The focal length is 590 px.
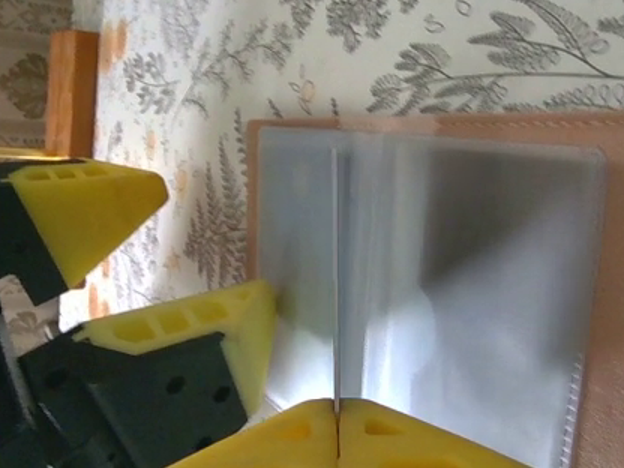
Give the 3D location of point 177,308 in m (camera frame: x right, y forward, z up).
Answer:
(-0.040, 0.176, -0.022)

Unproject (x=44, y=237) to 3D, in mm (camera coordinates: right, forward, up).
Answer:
(-113, 250, -1)

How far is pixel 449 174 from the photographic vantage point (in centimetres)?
14.2

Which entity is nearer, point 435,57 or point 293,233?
point 435,57

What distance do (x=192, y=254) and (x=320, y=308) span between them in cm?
12.3

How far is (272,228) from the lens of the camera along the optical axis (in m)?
0.212

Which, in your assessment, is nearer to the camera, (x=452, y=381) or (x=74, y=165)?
(x=452, y=381)

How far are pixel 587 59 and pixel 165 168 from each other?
9.95 inches

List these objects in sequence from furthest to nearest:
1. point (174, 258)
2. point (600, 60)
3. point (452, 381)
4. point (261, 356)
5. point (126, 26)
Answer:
1. point (126, 26)
2. point (174, 258)
3. point (261, 356)
4. point (452, 381)
5. point (600, 60)

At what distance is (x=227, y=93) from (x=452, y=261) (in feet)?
0.495

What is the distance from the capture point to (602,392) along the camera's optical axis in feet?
0.368

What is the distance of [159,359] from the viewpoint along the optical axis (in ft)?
0.510

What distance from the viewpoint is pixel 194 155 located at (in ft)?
0.953

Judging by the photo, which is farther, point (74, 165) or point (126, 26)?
point (126, 26)

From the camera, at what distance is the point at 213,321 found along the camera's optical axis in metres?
0.174

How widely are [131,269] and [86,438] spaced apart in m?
0.239

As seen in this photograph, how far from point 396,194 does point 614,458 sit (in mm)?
79

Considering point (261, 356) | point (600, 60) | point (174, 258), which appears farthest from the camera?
point (174, 258)

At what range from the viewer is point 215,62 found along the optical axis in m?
0.267

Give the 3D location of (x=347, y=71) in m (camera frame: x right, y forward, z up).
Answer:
(0.011, 0.181, 0.051)

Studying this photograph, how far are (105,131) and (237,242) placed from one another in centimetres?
24.2

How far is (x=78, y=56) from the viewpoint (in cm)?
46.0

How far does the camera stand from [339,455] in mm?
73
